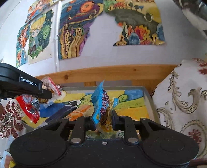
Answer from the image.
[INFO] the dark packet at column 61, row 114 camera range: 252 mm
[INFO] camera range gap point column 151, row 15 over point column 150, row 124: 233 mm
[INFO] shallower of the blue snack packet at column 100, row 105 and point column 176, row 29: The blue snack packet at column 100, row 105
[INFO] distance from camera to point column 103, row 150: 48 mm
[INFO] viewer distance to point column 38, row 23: 441 mm
